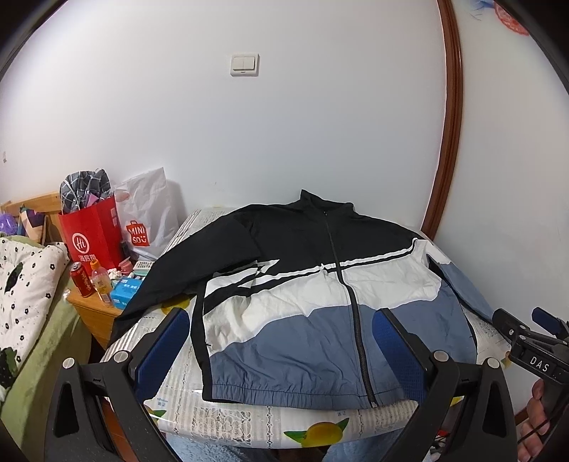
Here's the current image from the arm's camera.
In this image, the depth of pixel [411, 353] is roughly 2.6 inches.
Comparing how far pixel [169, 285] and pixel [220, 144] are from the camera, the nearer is pixel [169, 285].
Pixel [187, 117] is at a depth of 23.5 inches.
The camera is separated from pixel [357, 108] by 23.8 inches.
